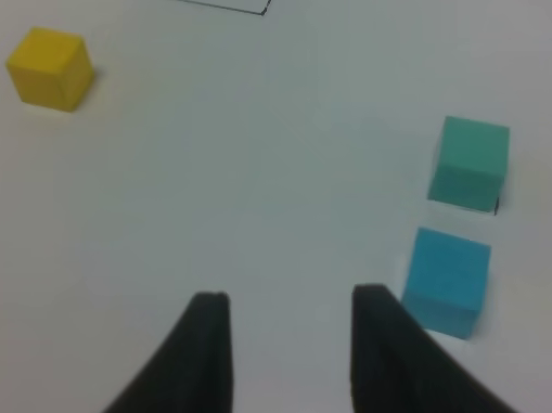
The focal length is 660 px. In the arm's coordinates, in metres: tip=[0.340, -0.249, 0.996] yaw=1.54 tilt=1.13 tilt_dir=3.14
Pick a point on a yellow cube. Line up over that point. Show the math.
Yellow cube: at (50, 67)
Spot straight below the gripper: below the image
Error right in the image: about -0.139 m
Error up in the image: about 0.274 m
Image right, in the arm's axes = (cos(yaw), sin(yaw)) = (cos(1.54), sin(1.54)) = (0.031, 1.000)
Image up, in the arm's axes = (-sin(yaw), cos(yaw)) = (-1.000, 0.031)
Move = error right * image right + error up * image up = -0.139 * (0.031, 1.000) + 0.274 * (-1.000, 0.031) = (-0.278, -0.131) m
New position = tip + move = (0.340, -0.249) + (-0.278, -0.131) = (0.062, -0.380) m
Distance to move = sqrt((-0.278)^2 + (-0.131)^2) = 0.307 m
Lined up before the move (within 0.02 m)? 0.307 >= 0.02, so no
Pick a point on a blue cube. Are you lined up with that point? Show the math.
Blue cube: at (443, 297)
Spot straight below the gripper: below the image
Error right in the image: about 0.086 m
Error up in the image: about 0.111 m
Image right, in the arm's axes = (cos(yaw), sin(yaw)) = (cos(1.54), sin(1.54)) = (0.031, 1.000)
Image up, in the arm's axes = (-sin(yaw), cos(yaw)) = (-1.000, 0.031)
Move = error right * image right + error up * image up = 0.086 * (0.031, 1.000) + 0.111 * (-1.000, 0.031) = (-0.108, 0.089) m
New position = tip + move = (0.340, -0.249) + (-0.108, 0.089) = (0.232, -0.160) m
Distance to move = sqrt((-0.108)^2 + 0.089^2) = 0.140 m
Lined up (within 0.02 m)? 0.140 >= 0.02, so no
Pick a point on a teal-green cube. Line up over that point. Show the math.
Teal-green cube: at (474, 147)
Spot straight below the gripper: below the image
Error right in the image: about 0.122 m
Error up in the image: about 0.206 m
Image right, in the arm's axes = (cos(yaw), sin(yaw)) = (cos(1.54), sin(1.54)) = (0.031, 1.000)
Image up, in the arm's axes = (-sin(yaw), cos(yaw)) = (-1.000, 0.031)
Move = error right * image right + error up * image up = 0.122 * (0.031, 1.000) + 0.206 * (-1.000, 0.031) = (-0.202, 0.128) m
New position = tip + move = (0.340, -0.249) + (-0.202, 0.128) = (0.138, -0.121) m
Distance to move = sqrt((-0.202)^2 + 0.128^2) = 0.239 m
Lined up before the move (within 0.02 m)? 0.239 >= 0.02, so no
